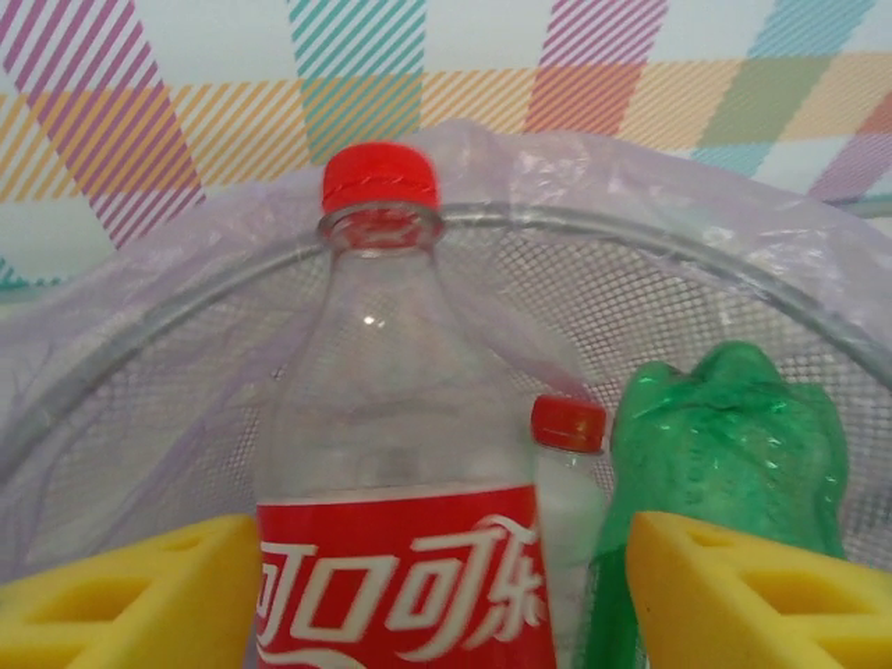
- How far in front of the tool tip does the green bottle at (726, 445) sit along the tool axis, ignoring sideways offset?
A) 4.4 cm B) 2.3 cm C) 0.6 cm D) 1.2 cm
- A
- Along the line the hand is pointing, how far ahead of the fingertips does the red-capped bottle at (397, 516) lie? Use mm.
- 8 mm
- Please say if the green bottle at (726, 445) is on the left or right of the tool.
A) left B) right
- B
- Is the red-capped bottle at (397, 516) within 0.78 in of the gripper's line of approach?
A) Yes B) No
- A
